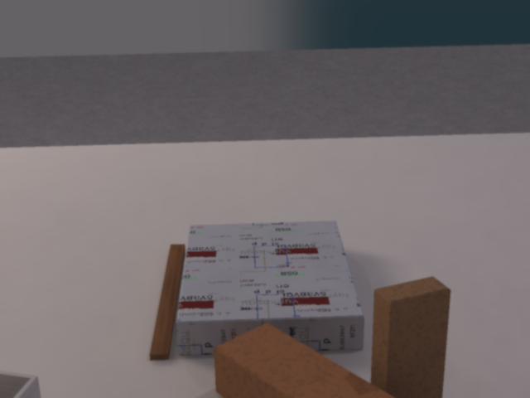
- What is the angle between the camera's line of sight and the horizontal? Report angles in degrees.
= 22
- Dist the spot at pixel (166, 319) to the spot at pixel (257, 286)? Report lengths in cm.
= 5.7
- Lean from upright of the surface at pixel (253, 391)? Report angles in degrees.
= 0
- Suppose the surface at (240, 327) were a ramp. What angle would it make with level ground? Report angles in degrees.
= 90
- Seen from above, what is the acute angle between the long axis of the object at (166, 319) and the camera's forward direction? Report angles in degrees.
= 1
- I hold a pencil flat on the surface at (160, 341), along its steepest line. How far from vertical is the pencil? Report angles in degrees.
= 90
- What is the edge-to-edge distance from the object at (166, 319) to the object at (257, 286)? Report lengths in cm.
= 0.5
